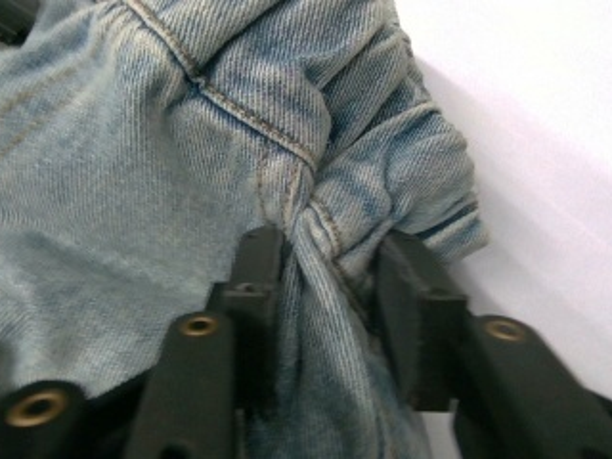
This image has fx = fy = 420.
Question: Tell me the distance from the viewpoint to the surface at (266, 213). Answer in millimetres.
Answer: 108 millimetres

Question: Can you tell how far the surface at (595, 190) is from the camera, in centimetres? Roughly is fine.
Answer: 14 centimetres

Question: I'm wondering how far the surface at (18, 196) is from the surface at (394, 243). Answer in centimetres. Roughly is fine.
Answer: 11 centimetres

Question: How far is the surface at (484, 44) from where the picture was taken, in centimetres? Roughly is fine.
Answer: 18 centimetres

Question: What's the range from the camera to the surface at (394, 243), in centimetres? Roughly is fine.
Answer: 10 centimetres

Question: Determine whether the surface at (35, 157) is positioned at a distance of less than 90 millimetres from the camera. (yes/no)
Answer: no

